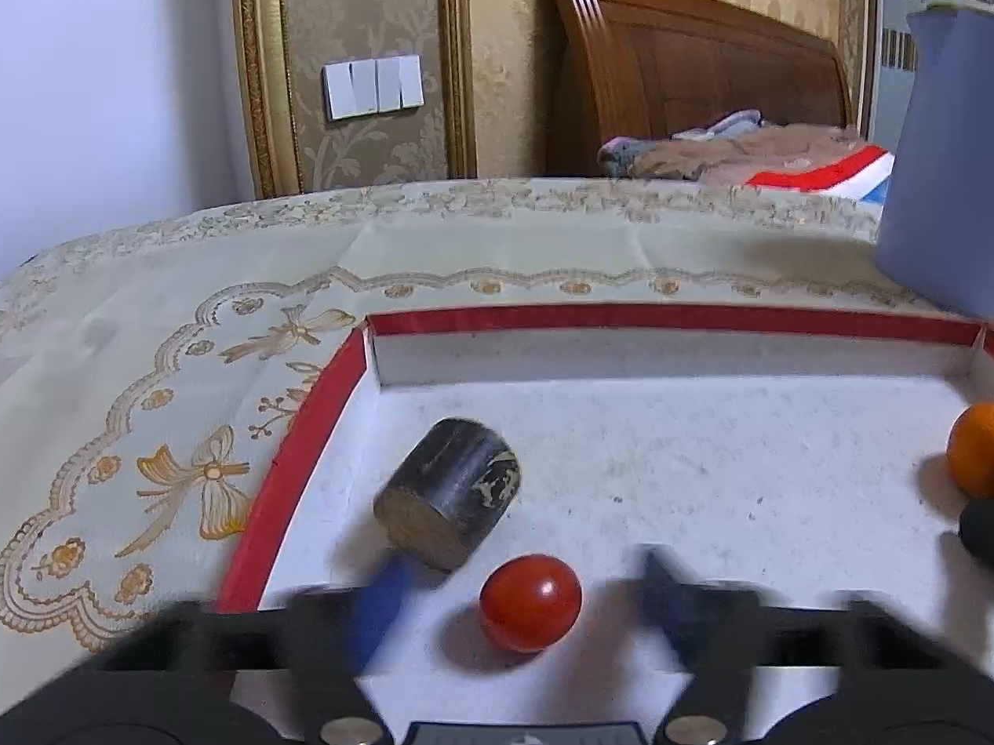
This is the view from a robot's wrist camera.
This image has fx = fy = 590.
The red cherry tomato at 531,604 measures 1.1 inches across.
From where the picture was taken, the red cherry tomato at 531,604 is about 5.4 inches away.
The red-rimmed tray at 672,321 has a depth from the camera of 9.7 inches.
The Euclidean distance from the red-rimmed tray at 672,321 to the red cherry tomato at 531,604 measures 6.0 inches.
